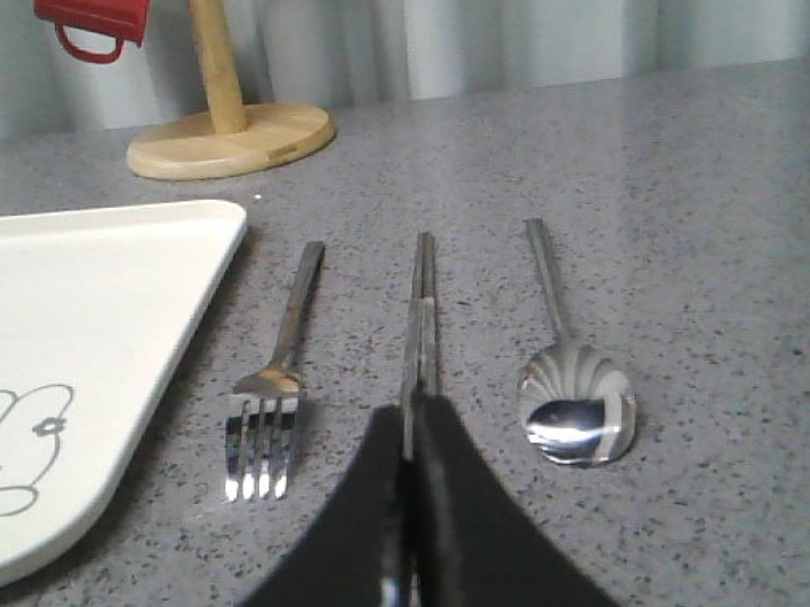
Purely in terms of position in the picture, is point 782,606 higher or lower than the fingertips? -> Point 782,606 is lower in the picture.
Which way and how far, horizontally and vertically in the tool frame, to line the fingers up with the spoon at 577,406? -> You'd move 5 centimetres right and 6 centimetres down.
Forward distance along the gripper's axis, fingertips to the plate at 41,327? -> 22 centimetres along the approach axis.
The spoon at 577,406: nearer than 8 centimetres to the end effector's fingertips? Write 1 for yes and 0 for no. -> 0
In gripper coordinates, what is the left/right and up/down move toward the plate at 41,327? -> Shift 16 centimetres left and 9 centimetres down.
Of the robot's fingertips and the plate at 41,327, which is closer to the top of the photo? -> The plate at 41,327 is closer to the top edge than the robot's fingertips.
